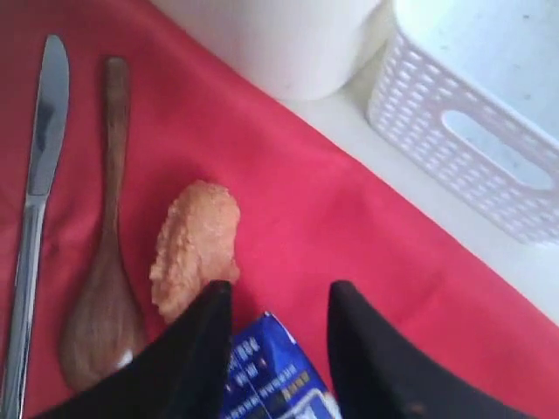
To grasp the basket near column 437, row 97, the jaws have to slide right.
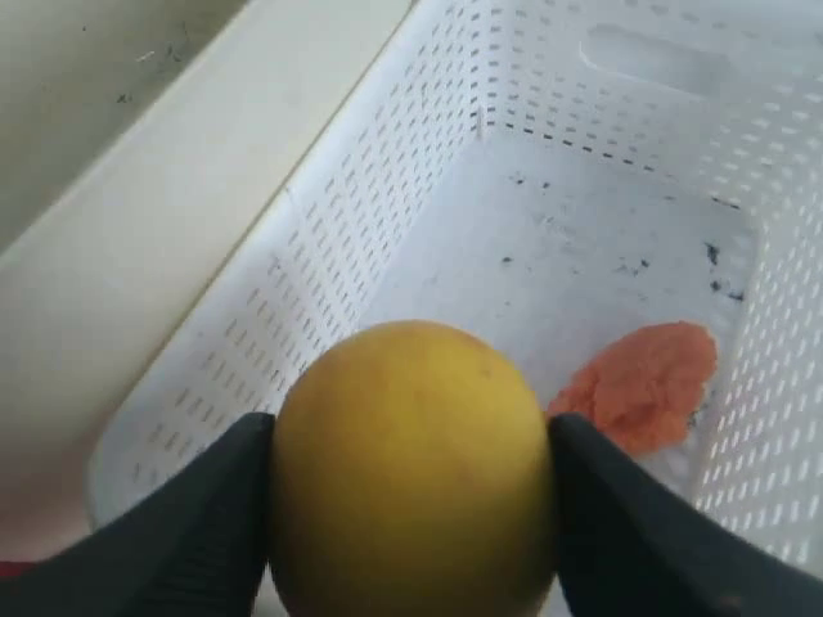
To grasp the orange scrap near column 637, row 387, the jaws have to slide right.
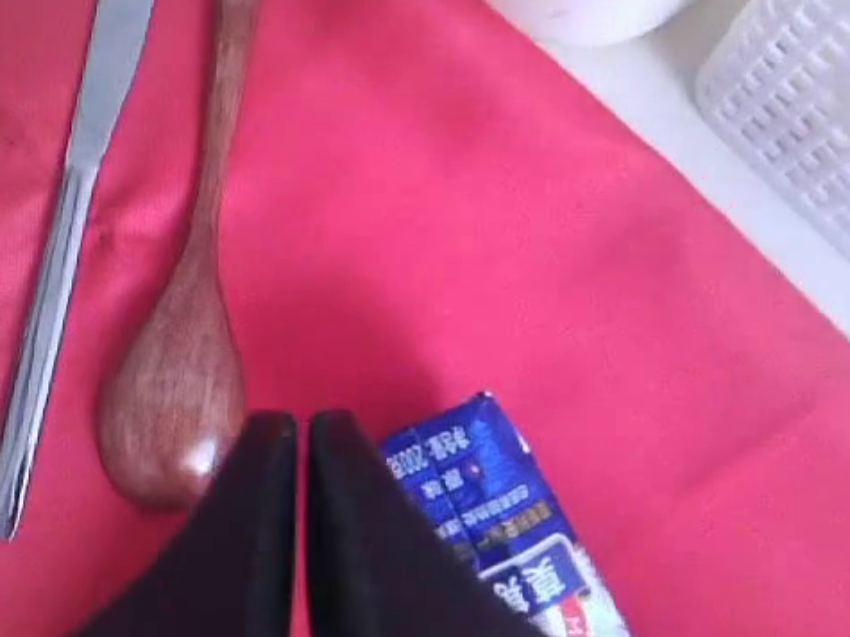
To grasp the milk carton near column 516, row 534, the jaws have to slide right.
